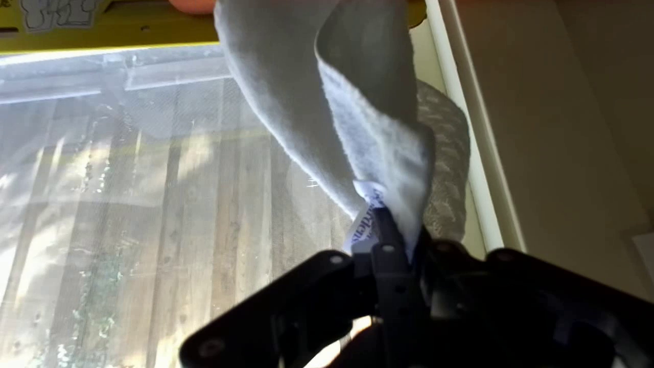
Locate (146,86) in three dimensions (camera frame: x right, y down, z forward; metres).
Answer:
(-1.024, -0.563, 2.111)

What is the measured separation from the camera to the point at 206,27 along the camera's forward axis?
409mm

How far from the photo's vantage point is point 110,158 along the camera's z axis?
199.5cm

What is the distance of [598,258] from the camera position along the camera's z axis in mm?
339

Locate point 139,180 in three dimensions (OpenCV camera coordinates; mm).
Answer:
(-981, -28, 1940)

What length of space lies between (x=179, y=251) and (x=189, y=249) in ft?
0.172

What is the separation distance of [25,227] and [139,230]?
1.963 feet

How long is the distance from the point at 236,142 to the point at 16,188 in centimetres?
118.4

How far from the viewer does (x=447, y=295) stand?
0.113m

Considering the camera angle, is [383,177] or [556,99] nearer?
[383,177]

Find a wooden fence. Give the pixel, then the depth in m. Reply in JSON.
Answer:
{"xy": [245, 220], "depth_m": 1.816}

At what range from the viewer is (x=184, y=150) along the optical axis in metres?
1.979

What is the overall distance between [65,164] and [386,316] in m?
2.376

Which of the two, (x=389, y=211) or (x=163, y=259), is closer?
(x=389, y=211)

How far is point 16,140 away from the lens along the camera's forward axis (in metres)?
2.057

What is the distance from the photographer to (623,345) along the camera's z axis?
0.093m

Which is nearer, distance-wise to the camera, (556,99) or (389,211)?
(389,211)

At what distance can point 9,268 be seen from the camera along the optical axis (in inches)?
71.53
